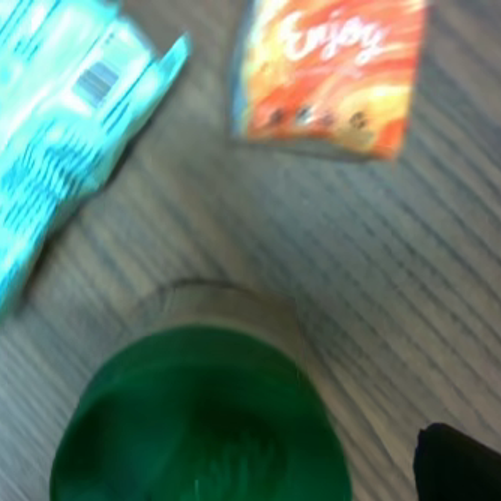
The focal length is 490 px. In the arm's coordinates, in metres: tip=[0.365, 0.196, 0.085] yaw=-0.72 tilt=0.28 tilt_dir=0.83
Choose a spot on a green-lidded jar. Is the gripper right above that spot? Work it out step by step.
Green-lidded jar: at (201, 452)
Spot straight below the gripper: (194, 431)
Error right in the picture ≈ 0.002 m
Error up in the picture ≈ -0.005 m
Picture right, in the arm's axes = (cos(yaw), sin(yaw)) = (cos(-0.72), sin(-0.72)) = (0.752, -0.659)
Picture up, in the arm's axes = (-sin(yaw), cos(yaw)) = (0.659, 0.752)
Move = error right × picture right + error up × picture up = 0.002 × (0.752, -0.659) + (-0.005) × (0.659, 0.752) = (-0.002, -0.005) m
Goal = tip + move = (0.365, 0.196) + (-0.002, -0.005) = (0.363, 0.191) m
Distance to move = √((-0.002)² + (-0.005)²) = 0.005 m
Lined up (within 0.02 m)? 0.005 < 0.02, so yes
